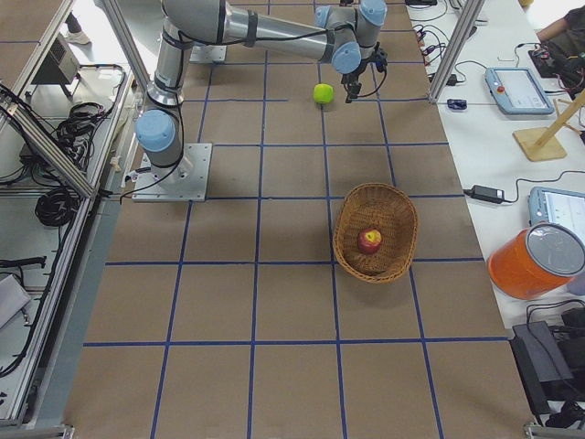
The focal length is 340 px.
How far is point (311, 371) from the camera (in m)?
0.910
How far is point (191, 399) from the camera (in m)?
0.880
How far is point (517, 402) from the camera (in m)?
0.869
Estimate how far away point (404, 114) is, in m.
1.380
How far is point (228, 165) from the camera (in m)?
1.257
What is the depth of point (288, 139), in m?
1.315
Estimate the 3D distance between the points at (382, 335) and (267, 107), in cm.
97.4
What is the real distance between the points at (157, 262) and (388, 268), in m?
0.717
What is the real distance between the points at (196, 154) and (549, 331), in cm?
125.5
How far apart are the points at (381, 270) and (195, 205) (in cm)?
66.0
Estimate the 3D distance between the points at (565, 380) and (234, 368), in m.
0.874
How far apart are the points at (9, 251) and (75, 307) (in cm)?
45.0
